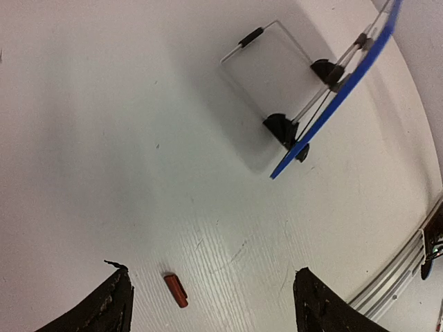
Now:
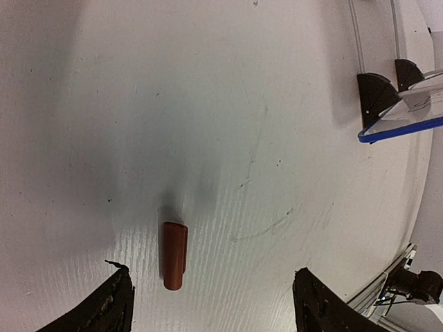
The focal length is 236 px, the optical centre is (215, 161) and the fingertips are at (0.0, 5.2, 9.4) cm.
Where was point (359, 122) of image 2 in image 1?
[284, 152]
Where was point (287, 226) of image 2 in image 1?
[248, 252]
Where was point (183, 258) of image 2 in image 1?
[181, 289]
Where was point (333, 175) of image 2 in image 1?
[273, 204]
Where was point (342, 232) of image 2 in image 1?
[315, 232]
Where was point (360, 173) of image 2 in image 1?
[308, 185]
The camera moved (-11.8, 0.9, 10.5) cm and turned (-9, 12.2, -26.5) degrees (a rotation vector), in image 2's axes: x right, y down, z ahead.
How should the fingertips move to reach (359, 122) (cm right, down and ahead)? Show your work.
In image 1: (284, 152)
Lens distortion: too large to triangulate
Depth ≈ 21.6 cm
Right of the camera ≈ 15.3 cm
Down from the camera ≈ -4.1 cm
Offset = (right, down, depth) - fingertips = (15.3, -4.1, 21.6) - (0.0, 5.2, 9.4) = (15.3, -9.3, 12.2) cm
If I closed now, would that point be between the fingertips? no
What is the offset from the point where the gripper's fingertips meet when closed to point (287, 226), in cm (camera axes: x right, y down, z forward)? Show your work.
In image 1: (248, 252)
Lens distortion: small
With the camera's turn undone = (248, 252) rotated by (9, -12.2, 26.5) degrees = (165, 207)
Disparity in x = 165 - 287 = -122 px
Pixels from centre = 165 - 215 = -50 px
Depth = (focal length * move right - pixels from centre * move ahead) / disparity = (236 * (-11.8) - (-50) * 10.5) / (-122) = (-2784.8 - (-525)) / (-122) = -2259.8 / (-122) = 18.5 cm
Right of the camera ≈ 6.0 cm
Down from the camera ≈ 5.4 cm
Offset = (right, down, depth) - fingertips = (6.0, 5.4, 18.5) - (0.0, 5.2, 9.4) = (6.0, 0.2, 9.1) cm
If I closed now, would that point be between the fingertips? no
